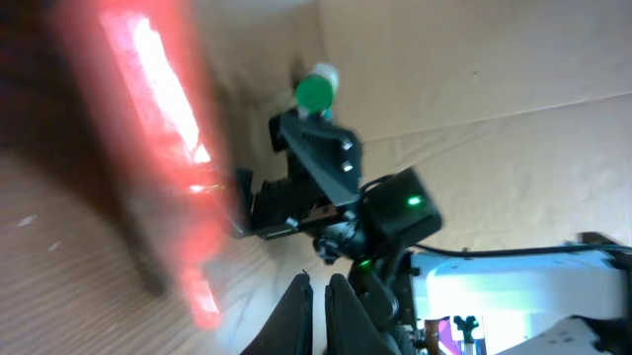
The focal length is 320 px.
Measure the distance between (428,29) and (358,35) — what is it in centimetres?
16.7

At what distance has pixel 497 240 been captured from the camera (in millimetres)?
788

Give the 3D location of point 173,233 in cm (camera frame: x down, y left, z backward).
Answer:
(4.8, 12.4, -27.1)

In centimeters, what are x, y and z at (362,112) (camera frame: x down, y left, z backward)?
(-16.6, -11.5, -83.7)

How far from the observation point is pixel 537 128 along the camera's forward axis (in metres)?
0.730

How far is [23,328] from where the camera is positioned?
0.538ft

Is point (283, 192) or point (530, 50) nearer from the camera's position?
point (283, 192)

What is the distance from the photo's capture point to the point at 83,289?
0.647 feet

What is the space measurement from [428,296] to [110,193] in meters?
0.277

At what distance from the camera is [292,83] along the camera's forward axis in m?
0.588

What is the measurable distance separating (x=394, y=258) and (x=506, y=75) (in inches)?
25.57

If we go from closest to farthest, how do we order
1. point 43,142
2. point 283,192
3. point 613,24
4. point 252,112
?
point 43,142, point 283,192, point 252,112, point 613,24

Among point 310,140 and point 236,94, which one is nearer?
point 310,140

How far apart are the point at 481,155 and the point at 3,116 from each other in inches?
32.29

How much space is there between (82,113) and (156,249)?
0.114 m

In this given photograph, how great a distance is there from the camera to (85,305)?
19.5cm

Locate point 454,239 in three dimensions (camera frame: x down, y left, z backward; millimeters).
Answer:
(159, -346, -813)

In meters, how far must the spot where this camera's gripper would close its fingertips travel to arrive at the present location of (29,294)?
0.174

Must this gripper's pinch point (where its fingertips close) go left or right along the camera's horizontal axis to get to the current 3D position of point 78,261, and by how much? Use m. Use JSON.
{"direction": "left", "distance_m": 0.149}

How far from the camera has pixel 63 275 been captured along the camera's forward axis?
0.188 metres

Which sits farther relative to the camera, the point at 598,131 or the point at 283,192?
the point at 598,131

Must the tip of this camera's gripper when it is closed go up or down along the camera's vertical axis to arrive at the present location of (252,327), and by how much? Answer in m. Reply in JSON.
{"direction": "down", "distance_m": 0.131}

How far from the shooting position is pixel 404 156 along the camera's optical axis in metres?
0.822

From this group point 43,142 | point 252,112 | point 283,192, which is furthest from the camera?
point 252,112

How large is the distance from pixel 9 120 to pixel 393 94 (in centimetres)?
74.8

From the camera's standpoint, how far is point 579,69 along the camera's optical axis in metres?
0.694

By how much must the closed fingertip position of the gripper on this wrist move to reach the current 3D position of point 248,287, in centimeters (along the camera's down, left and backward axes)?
(9.1, 7.8, -26.5)
